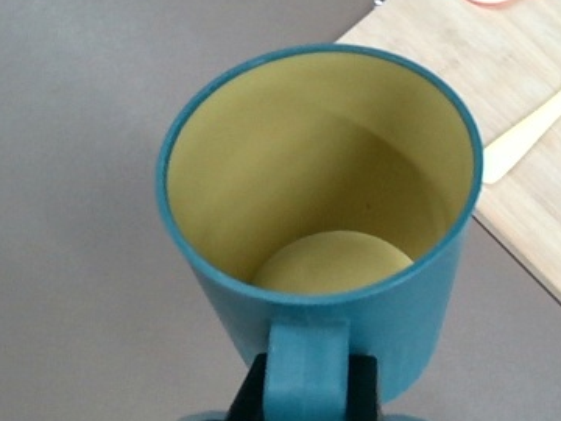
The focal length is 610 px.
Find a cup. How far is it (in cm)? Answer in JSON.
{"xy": [320, 170], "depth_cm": 21.1}
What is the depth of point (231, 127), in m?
0.177
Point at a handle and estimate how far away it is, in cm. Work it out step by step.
Location: (309, 351)
Endpoints: (263, 408), (344, 410)
Apparent size = √((344 − 263)² + (410 − 408)²) = 81 px
True size ≈ 1.7 cm
Depth = focal length × true size / apparent size = 610 × 1.7 / 81 = 12.8 cm
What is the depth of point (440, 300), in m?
0.159
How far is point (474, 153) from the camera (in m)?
0.156
